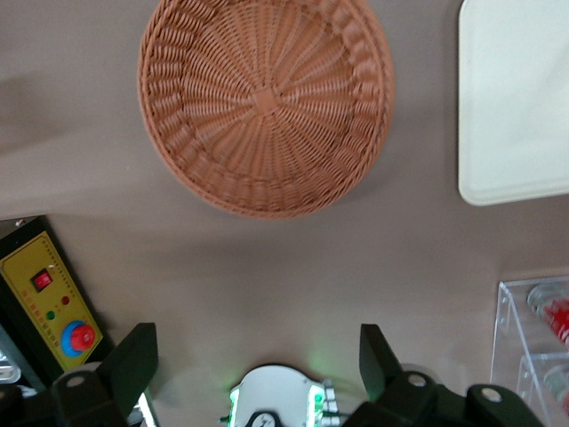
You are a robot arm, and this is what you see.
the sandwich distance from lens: not in frame
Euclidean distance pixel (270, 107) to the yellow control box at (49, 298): 451 millimeters
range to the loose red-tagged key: not in view
